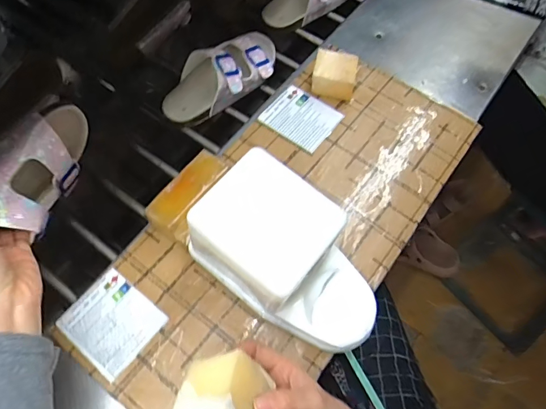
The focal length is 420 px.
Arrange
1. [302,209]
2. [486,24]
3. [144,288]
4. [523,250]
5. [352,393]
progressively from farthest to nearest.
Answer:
[523,250] → [486,24] → [352,393] → [144,288] → [302,209]

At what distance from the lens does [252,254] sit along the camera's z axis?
0.345 meters

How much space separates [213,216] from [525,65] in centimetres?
60.9

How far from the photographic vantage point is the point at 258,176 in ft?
1.229

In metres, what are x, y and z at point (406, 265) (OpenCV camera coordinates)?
(0.387, 0.175, 1.238)

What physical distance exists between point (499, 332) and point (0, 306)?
1.255 m

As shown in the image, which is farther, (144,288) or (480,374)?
(480,374)

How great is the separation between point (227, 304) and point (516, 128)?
57.6 centimetres

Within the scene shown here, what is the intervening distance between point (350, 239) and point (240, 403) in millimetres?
228

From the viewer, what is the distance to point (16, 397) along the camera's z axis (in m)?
0.308

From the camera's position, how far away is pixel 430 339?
1229 mm

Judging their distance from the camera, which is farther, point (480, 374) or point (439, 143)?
point (480, 374)

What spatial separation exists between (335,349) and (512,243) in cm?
113.7

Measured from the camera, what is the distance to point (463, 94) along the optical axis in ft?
1.866

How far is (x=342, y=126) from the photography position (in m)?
0.530

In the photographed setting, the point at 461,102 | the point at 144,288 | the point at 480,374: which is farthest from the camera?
the point at 480,374

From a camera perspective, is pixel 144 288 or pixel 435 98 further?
pixel 435 98

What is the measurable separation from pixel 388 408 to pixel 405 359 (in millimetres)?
73

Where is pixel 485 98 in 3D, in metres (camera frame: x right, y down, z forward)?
(0.280, -0.140, 0.562)

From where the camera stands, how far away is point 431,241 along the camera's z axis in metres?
1.247

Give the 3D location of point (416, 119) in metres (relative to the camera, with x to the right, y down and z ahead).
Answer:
(0.183, -0.108, 0.542)

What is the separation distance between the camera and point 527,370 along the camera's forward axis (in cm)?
116.5

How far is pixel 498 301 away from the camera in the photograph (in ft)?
4.421
